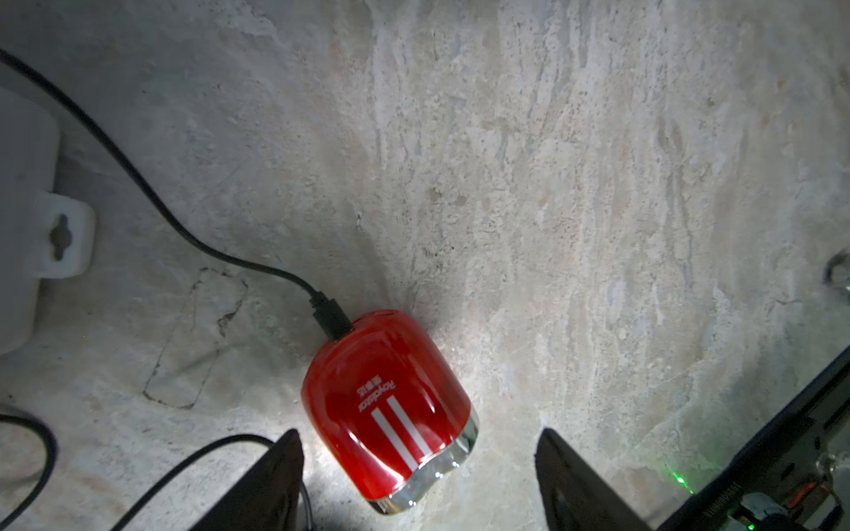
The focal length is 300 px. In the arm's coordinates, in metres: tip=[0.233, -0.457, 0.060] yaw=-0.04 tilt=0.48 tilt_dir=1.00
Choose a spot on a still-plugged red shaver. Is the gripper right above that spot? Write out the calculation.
Still-plugged red shaver: pixel (386, 410)
Where the gripper would land: (410, 414)
Error right in the picture ~ -0.009 m
Error up in the picture ~ 0.002 m
Picture right, in the arm's axes = (cos(yaw), sin(yaw)) = (cos(-0.04), sin(-0.04)) = (0.999, -0.040)
Picture up, in the arm's axes = (-sin(yaw), cos(yaw)) = (0.040, 0.999)
Move = error right * picture right + error up * picture up = -0.009 * (0.999, -0.040) + 0.002 * (0.040, 0.999) = (-0.009, 0.002) m
Goal = tip + move = (0.233, -0.457) + (-0.009, 0.002) = (0.224, -0.455) m
Length of the move = sqrt((-0.009)**2 + 0.002**2) = 0.009 m
Lined up (within 0.02 m)? 0.009 < 0.02, so yes
